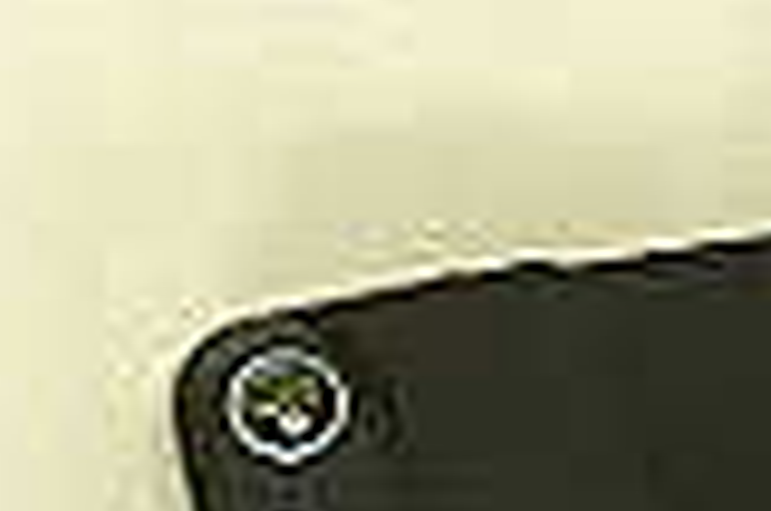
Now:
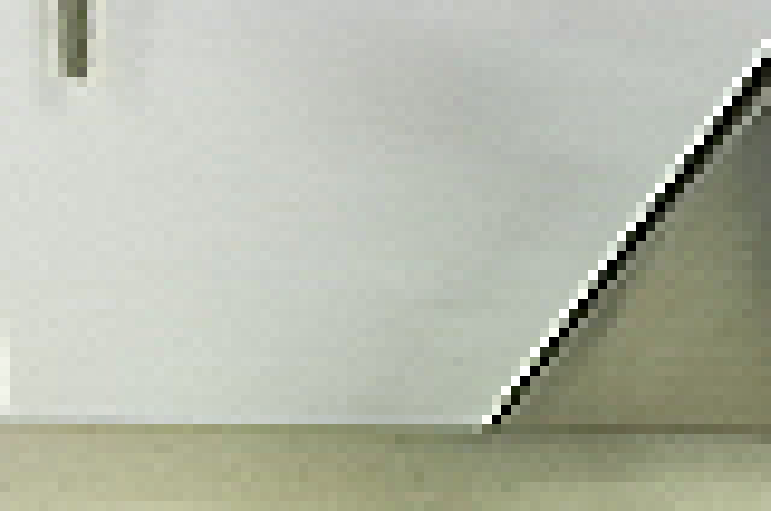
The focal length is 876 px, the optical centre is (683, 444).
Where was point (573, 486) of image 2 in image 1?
out of view
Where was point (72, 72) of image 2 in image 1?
out of view
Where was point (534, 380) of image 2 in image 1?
out of view
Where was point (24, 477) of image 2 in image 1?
out of view
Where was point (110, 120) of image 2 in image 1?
out of view
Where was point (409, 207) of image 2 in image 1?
out of view
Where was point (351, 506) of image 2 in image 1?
out of view
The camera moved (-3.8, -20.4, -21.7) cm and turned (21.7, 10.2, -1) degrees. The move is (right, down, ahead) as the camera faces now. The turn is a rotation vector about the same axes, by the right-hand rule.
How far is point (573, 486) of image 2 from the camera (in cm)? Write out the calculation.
Match in image 1: out of view, so can't triangulate
Estimated depth ≈ 121.4 cm
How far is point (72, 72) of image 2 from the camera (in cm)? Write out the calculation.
Match in image 1: out of view, so can't triangulate
Estimated depth ≈ 52.1 cm
